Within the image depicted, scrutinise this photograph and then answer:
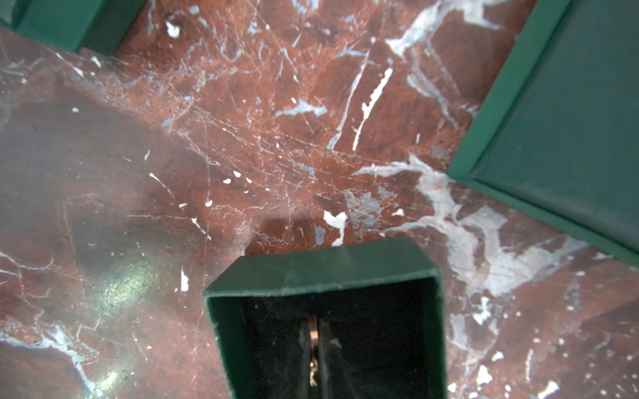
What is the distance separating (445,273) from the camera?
10.2cm

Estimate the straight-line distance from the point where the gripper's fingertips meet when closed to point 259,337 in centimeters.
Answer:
3.3

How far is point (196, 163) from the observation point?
10.9 cm

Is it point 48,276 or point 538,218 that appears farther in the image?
point 48,276

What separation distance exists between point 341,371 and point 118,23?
5.94 inches

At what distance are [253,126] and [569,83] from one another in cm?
10.8

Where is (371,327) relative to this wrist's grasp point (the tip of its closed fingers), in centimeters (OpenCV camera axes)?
(2.8, 0.5, 1.0)

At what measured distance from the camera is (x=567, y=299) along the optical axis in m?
0.096

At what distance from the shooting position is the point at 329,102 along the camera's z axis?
96mm

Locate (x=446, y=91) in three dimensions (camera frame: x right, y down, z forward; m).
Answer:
(0.054, -0.040, 0.089)

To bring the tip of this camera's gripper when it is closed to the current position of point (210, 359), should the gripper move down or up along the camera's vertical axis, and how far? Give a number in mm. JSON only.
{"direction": "down", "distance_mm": 34}

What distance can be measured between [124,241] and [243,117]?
0.301 ft

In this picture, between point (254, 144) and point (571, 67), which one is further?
point (254, 144)

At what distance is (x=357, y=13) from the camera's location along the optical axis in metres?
0.089

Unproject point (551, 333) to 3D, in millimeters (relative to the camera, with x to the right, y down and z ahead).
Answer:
(107, 55, 100)

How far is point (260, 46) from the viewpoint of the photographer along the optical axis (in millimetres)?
96

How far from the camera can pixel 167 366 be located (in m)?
0.133

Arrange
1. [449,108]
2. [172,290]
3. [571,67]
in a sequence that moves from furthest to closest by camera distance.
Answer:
[172,290] > [449,108] > [571,67]

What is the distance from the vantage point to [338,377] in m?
0.065

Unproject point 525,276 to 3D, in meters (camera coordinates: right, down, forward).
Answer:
(0.093, 0.031, 0.097)

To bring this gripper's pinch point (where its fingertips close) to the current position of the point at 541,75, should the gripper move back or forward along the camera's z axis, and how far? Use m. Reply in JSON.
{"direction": "back", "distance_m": 0.029}

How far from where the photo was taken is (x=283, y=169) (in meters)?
0.103

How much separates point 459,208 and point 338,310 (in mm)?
69

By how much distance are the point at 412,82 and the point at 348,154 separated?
0.036 metres

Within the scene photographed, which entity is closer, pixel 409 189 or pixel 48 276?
pixel 409 189

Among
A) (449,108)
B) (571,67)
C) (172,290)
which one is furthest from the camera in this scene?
(172,290)
